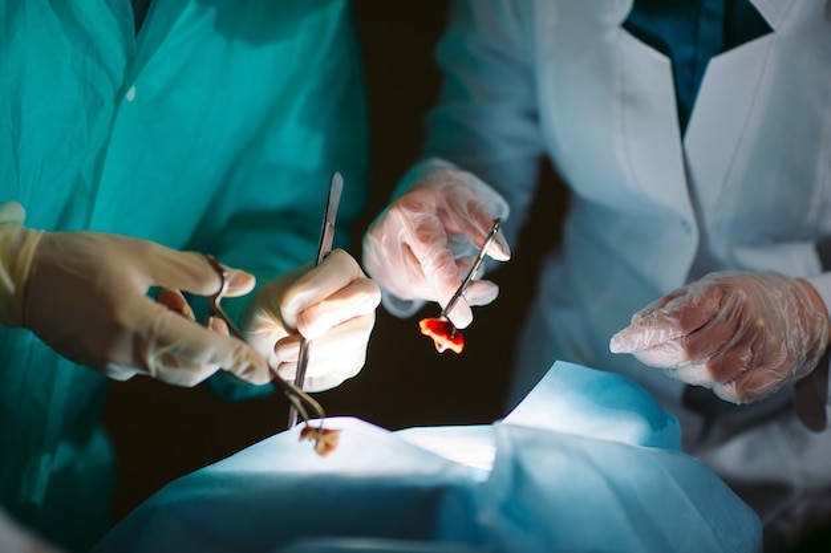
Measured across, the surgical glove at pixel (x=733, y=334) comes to 94 millimeters.
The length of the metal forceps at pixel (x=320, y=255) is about 189 millimeters.
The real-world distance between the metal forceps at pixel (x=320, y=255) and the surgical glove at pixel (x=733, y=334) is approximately 310 millimeters.
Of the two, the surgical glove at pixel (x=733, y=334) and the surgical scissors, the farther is the surgical glove.
